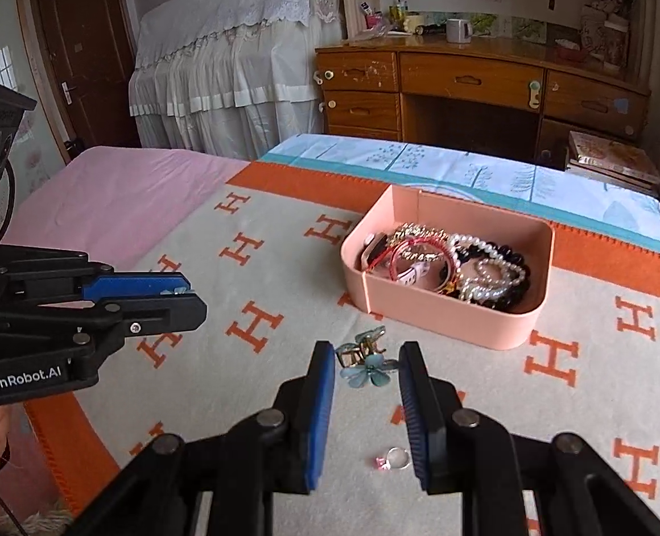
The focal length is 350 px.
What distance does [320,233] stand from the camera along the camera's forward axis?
0.399 metres

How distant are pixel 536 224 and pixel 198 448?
0.325 meters

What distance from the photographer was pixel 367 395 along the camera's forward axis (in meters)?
0.248

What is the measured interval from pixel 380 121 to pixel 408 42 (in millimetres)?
329

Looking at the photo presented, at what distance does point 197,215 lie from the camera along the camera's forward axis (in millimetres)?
485

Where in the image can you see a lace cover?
[229, 57]

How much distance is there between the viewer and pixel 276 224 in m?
0.429

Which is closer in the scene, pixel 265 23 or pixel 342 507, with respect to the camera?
pixel 342 507

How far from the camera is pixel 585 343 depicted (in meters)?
0.231

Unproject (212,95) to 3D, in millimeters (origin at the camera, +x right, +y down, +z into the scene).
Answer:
(-577, -811, 1446)

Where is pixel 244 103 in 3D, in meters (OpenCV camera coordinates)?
(-0.383, -0.706, 1.363)

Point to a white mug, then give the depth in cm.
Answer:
[457,31], 93.0 cm

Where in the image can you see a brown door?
[79,45]

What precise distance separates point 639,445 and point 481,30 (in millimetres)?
1608

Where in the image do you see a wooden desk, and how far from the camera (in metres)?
[472, 79], 0.914 metres

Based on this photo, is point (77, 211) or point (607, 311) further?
point (77, 211)

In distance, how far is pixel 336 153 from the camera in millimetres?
553

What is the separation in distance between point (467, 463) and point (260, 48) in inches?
59.20

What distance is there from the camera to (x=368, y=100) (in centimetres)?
118.3

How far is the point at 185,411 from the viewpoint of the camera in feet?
0.857

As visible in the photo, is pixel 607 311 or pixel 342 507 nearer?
pixel 342 507
